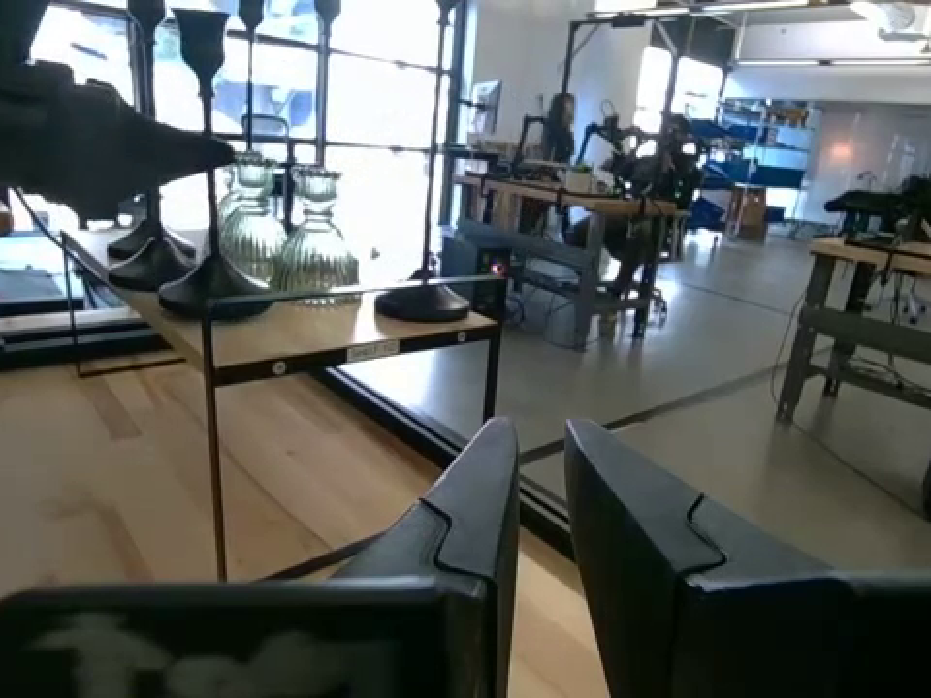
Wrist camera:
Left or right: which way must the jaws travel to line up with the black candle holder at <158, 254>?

Left, no doubt.

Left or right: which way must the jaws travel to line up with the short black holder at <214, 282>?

Left, no doubt.

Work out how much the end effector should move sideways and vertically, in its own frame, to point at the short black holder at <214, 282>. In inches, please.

The gripper should go 7.7 inches left and 2.0 inches down.

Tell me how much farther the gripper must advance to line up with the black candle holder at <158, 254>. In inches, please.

Estimated 14.0 inches.

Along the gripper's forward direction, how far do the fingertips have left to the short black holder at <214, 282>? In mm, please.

307 millimeters in the pointing direction.

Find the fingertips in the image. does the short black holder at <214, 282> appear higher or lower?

In the image, the short black holder at <214, 282> appears higher than the fingertips.

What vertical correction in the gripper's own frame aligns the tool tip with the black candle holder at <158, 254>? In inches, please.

It's 1.7 inches down.

